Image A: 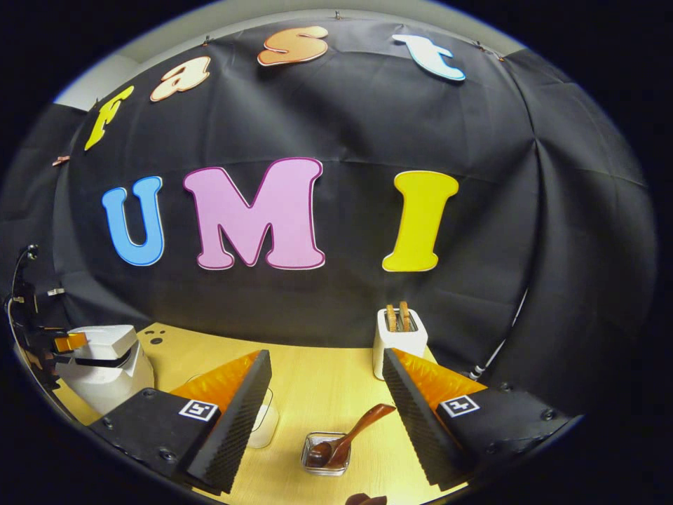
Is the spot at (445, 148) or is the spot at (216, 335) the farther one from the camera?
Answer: spot at (216, 335)
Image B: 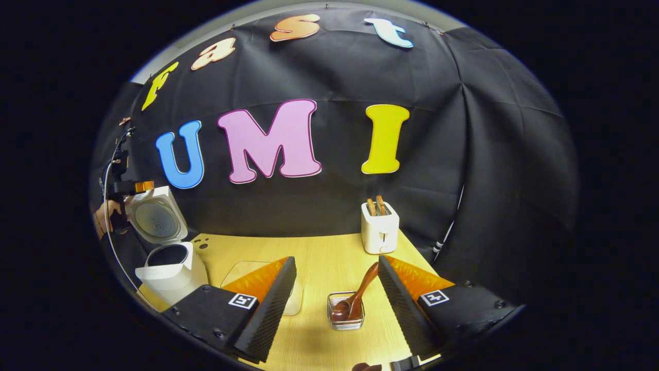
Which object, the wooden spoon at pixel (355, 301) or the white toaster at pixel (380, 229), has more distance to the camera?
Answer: white toaster
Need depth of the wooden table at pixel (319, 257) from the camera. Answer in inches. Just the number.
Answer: 22.1
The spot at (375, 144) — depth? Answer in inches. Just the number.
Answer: 21.8
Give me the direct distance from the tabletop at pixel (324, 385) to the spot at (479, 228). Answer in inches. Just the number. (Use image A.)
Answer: 24.5
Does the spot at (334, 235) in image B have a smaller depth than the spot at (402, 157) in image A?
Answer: No.
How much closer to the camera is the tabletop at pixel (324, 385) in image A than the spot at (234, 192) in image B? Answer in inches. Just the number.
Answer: 4.0
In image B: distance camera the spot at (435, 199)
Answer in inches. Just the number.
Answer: 23.5
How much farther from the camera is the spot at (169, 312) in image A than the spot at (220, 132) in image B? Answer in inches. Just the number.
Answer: 6.4
